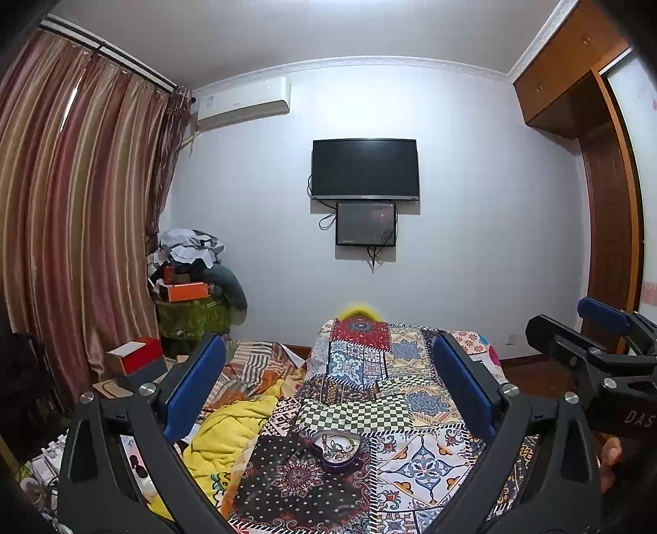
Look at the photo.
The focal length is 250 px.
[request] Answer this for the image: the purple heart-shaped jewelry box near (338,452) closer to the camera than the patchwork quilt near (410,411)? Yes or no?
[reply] Yes.
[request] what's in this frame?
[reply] A bedroom seen between black and blue gripper arms, with a patchwork-covered bed, dark screens on a white wall, striped curtains on the left and wooden cabinets on the right.
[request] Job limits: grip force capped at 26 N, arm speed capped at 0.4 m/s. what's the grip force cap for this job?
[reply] 26 N
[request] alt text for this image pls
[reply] Gripper view of a bedroom with a colorful patchwork bedspread and wall-mounted screens.
